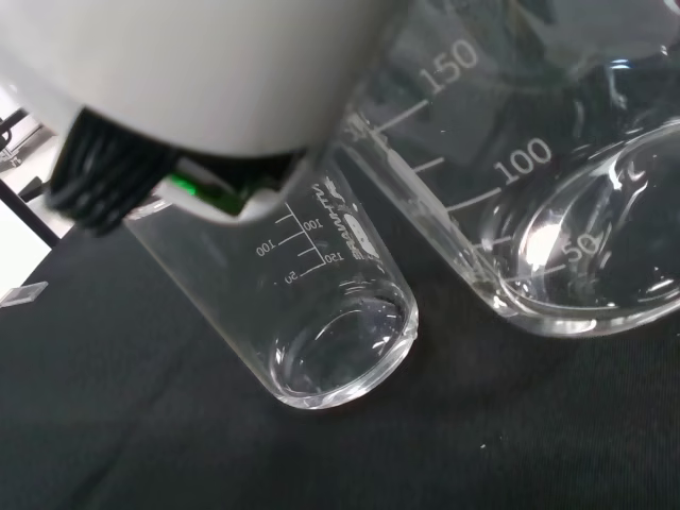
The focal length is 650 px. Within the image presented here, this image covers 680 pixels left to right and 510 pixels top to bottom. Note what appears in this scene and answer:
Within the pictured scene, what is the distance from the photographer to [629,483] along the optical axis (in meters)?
0.149

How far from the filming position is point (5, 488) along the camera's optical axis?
27.5 centimetres

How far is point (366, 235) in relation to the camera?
23.0cm

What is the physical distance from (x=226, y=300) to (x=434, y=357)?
71 millimetres

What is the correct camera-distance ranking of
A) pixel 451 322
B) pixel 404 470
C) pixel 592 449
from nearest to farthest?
pixel 592 449 → pixel 404 470 → pixel 451 322

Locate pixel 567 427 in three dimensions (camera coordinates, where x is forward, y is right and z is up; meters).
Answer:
(0.168, 0.058, -0.044)

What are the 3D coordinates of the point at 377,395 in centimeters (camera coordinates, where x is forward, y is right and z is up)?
(20.9, 1.1, -4.5)

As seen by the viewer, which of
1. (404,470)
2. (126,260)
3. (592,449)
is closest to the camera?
(592,449)

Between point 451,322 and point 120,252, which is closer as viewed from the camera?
point 451,322

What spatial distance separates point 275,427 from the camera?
0.222 meters

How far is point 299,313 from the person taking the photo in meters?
0.249

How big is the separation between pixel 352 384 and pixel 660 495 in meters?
0.097

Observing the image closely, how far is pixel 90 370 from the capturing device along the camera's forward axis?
320mm

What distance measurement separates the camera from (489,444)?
0.573ft

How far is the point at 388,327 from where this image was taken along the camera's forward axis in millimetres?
228

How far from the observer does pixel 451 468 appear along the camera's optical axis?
175 mm

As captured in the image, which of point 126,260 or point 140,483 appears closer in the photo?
point 140,483

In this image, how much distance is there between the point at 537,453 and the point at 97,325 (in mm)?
264

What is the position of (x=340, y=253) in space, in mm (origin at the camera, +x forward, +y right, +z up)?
(245, -1, 1)

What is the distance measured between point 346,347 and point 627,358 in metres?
0.093

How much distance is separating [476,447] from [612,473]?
36 millimetres

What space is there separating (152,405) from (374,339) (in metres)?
0.105
